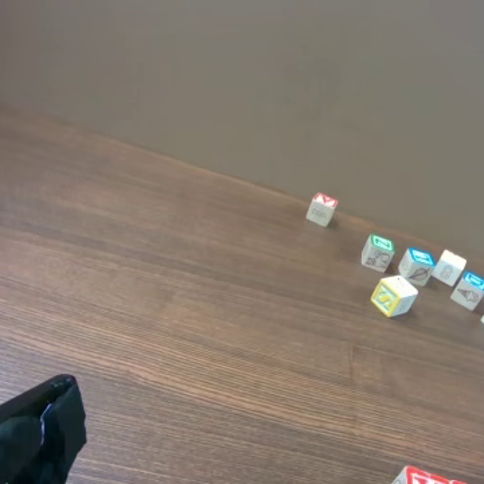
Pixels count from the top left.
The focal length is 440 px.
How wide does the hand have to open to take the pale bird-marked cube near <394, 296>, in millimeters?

41 mm.

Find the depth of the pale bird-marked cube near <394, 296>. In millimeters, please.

436 mm.

